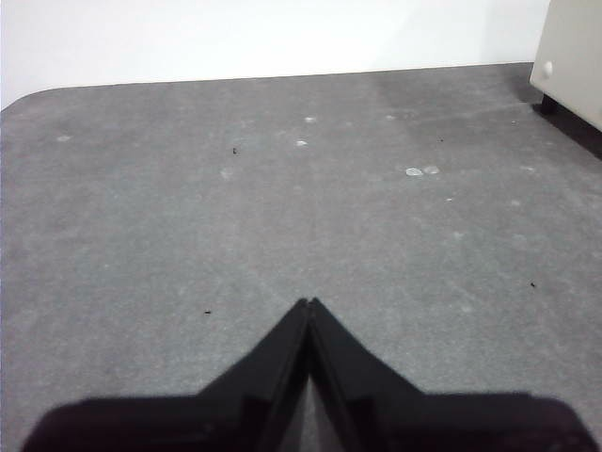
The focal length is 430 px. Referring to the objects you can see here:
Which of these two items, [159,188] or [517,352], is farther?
[159,188]

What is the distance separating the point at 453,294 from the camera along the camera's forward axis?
0.287 m

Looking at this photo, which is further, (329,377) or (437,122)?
(437,122)

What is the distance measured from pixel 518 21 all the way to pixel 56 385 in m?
0.767

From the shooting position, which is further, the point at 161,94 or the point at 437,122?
the point at 161,94

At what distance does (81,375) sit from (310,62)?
0.578 m

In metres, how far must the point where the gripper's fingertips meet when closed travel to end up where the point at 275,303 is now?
0.164

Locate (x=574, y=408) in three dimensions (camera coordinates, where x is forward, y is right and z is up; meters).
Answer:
(0.218, 0.136, -0.093)

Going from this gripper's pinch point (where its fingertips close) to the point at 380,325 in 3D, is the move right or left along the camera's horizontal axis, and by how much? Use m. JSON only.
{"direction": "right", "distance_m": 0.044}

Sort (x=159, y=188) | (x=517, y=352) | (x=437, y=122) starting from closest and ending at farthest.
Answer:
(x=517, y=352) → (x=159, y=188) → (x=437, y=122)

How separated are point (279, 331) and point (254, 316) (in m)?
0.175

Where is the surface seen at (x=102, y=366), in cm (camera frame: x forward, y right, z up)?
(24.7, -11.8, -8.1)

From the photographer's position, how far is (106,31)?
0.631m

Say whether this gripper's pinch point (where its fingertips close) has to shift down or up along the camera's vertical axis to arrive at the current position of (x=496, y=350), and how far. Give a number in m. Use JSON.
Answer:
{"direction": "down", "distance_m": 0.042}

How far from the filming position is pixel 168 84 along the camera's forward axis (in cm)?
67.1

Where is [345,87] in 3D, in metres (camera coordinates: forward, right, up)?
(0.639, 0.056, 0.209)

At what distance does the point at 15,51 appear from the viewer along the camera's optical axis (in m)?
0.633

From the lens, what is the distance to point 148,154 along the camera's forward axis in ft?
1.544

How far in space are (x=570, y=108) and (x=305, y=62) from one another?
38.7 centimetres

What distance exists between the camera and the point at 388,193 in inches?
15.50

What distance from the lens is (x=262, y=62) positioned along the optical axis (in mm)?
678

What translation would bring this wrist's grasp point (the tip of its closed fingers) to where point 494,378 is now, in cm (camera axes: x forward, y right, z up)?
(11.1, 10.1, -5.3)

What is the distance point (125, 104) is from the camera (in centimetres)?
60.4

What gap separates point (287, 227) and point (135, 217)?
0.133 meters

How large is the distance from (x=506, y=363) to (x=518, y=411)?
21.4 cm

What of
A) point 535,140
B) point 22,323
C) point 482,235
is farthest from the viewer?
point 535,140

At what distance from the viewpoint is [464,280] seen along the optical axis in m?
0.298
